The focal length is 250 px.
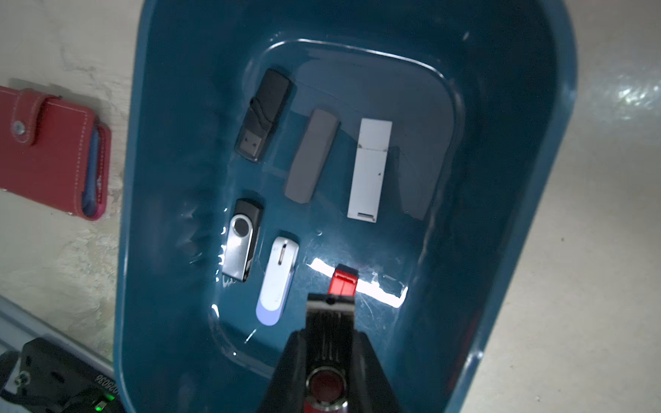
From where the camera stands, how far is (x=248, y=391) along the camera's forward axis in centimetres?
16.9

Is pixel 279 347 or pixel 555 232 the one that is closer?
pixel 555 232

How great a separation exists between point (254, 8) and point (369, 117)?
0.274ft

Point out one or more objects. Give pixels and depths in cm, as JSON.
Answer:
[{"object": "black-and-red swivel usb flash drive", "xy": [343, 284], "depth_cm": 16.5}]

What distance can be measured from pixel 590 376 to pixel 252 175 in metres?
0.239

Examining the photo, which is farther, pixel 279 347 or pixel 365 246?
pixel 279 347

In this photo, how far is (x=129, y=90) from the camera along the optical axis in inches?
7.33

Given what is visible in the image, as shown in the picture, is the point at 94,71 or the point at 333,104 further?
the point at 94,71

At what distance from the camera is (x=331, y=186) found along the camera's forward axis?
0.164 metres

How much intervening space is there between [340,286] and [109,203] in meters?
0.196

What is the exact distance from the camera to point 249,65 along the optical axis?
0.161 metres

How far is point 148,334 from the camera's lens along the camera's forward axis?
0.486 ft

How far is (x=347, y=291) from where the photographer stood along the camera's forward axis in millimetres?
165

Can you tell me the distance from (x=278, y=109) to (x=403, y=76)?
0.077 metres

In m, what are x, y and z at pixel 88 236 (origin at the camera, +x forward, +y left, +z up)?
(0.212, 0.205, -0.024)

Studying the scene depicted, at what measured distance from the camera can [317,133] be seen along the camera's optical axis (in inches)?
6.14

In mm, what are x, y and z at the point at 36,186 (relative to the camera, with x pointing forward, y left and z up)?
(192, 226, 14)

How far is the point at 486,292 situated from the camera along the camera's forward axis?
9.6 cm
